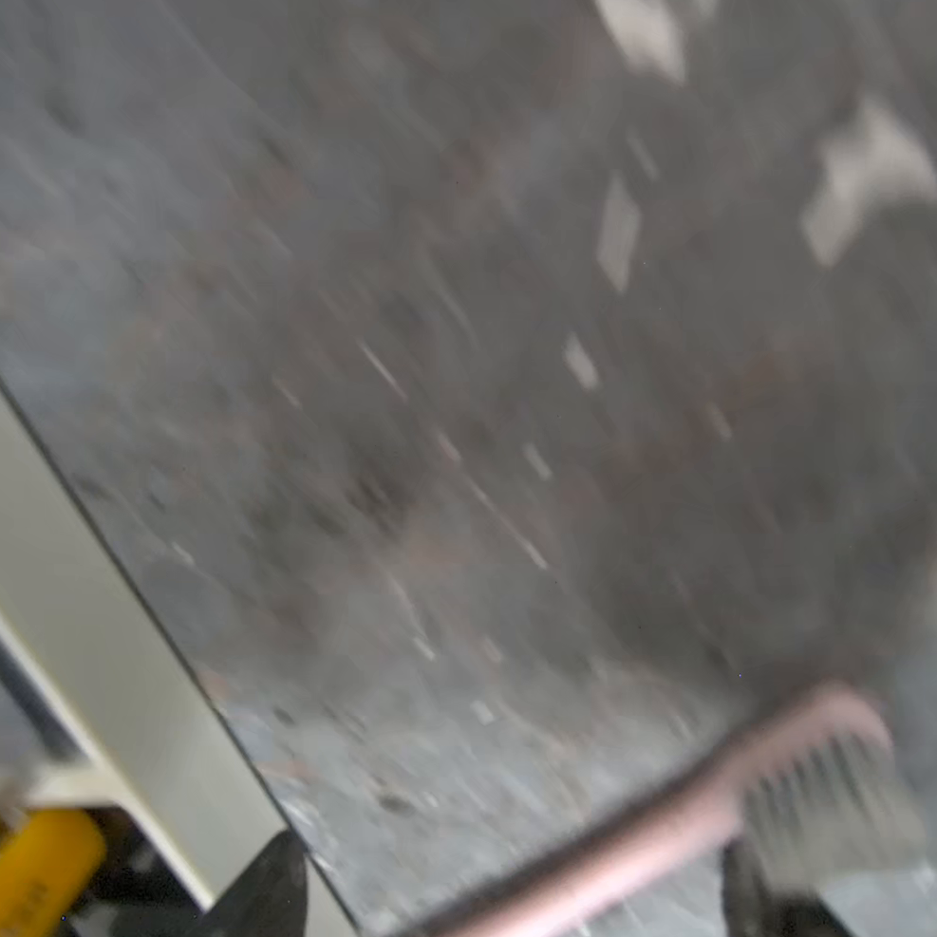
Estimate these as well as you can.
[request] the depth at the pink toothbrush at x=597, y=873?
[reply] 0.108 metres from the camera.
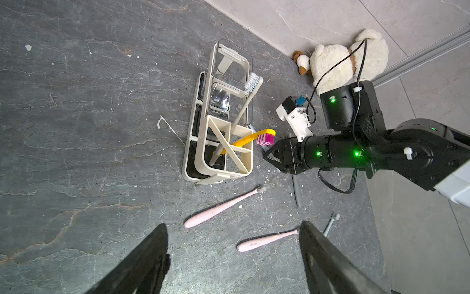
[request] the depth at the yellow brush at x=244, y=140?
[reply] 0.240 metres from the camera.
